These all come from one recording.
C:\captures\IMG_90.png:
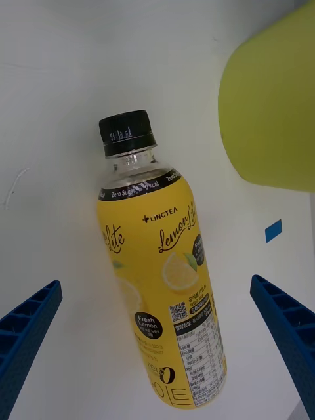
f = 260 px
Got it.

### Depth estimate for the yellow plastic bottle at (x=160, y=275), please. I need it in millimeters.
150 millimetres from the camera.

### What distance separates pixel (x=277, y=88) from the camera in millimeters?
I'd estimate 197 millimetres.

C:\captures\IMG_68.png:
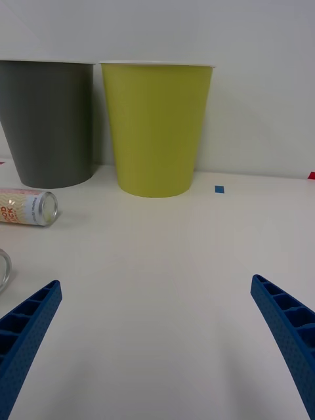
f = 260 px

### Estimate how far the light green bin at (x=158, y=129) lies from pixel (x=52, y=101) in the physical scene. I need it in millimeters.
Just about 190 millimetres.

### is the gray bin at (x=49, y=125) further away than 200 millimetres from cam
Yes.

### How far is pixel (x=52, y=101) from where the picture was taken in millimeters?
That's 440 millimetres.

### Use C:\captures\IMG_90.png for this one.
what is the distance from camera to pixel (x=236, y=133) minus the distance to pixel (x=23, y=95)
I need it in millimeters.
About 91 millimetres.

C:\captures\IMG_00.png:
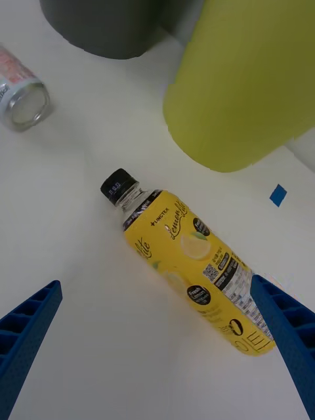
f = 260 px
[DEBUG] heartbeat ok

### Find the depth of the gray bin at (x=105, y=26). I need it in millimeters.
It's 305 millimetres away.

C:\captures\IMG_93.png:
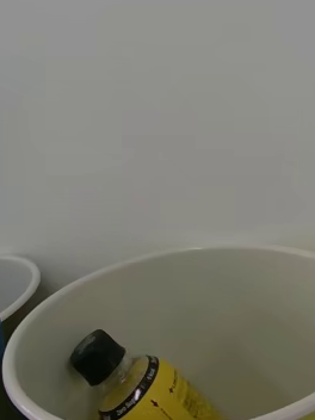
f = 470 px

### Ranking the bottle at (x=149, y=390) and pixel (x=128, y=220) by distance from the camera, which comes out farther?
Pixel (x=128, y=220), it's more distant.

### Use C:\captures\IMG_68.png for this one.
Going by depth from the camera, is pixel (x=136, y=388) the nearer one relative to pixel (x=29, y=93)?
Yes.

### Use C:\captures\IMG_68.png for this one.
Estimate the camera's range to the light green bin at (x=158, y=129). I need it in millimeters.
432 millimetres from the camera.

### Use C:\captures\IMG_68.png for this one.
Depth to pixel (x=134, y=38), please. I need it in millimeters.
I'd estimate 529 millimetres.

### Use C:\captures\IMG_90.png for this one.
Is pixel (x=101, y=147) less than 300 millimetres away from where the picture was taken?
Yes.

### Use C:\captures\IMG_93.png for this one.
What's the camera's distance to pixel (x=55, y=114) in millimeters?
373 millimetres, roughly.

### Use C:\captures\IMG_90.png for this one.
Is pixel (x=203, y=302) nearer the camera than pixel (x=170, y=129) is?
Yes.

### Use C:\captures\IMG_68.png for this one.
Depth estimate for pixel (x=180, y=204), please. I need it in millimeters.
About 481 millimetres from the camera.

